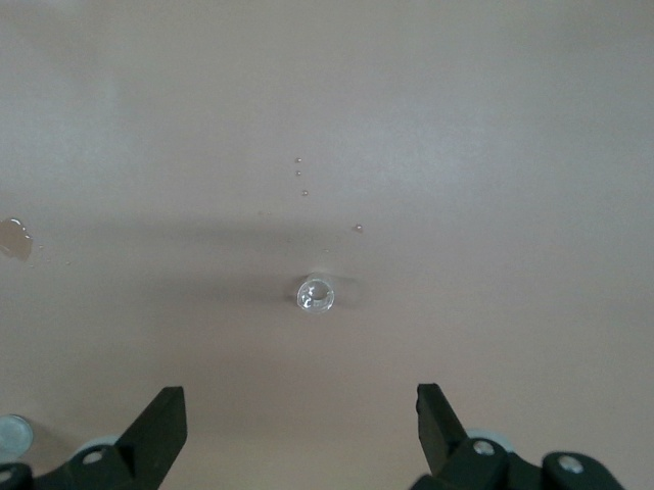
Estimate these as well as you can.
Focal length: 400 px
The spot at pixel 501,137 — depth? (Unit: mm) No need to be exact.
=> Close to 571 mm.
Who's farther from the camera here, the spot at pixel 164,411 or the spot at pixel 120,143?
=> It's the spot at pixel 120,143.
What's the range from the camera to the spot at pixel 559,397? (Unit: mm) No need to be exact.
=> 631 mm, roughly.
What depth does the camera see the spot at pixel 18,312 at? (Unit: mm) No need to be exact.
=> Approximately 638 mm.
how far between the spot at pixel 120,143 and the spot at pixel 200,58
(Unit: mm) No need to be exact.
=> It's about 176 mm.
